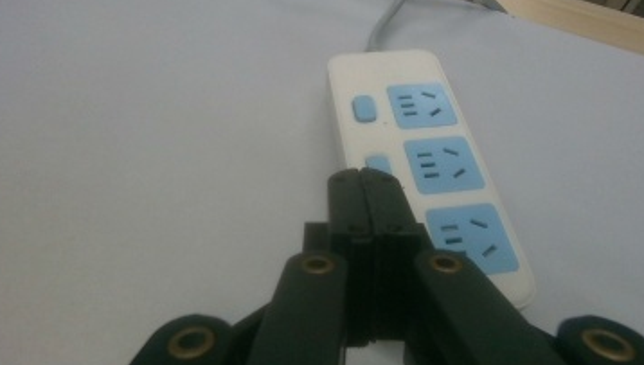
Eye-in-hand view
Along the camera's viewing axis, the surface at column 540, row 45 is 11.9in out.
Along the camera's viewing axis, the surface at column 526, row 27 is 12.3in out.
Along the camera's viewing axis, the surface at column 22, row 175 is 8.9in out.
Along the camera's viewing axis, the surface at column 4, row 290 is 7.5in out.
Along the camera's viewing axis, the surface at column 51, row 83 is 10.5in out.
